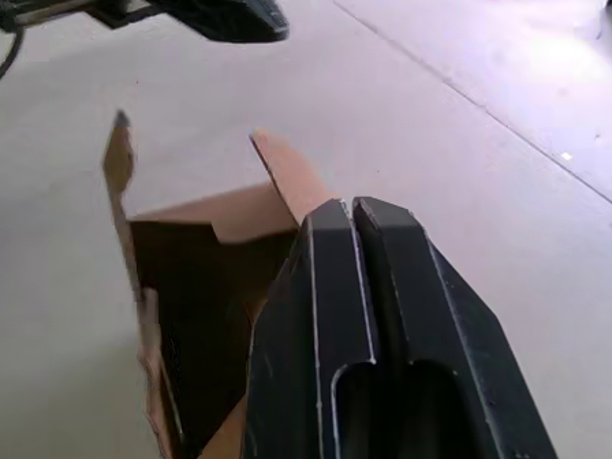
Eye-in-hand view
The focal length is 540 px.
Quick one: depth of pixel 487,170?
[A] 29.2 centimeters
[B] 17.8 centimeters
[A]
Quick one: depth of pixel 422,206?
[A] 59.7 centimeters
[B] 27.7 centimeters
[B]
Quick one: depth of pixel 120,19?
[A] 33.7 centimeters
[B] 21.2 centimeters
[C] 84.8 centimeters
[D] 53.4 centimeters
[B]
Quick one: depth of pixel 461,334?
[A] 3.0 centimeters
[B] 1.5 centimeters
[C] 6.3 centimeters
[C]
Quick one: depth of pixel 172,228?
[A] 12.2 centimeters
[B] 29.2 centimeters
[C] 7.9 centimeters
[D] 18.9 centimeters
[D]
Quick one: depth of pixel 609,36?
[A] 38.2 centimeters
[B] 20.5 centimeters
[A]
